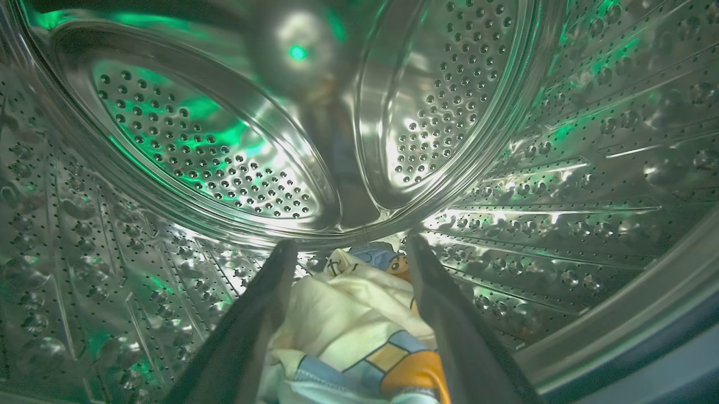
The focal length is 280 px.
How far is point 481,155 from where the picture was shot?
0.311 metres

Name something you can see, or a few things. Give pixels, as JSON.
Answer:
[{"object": "steel drum", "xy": [224, 168]}, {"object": "cream garment", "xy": [342, 313]}]
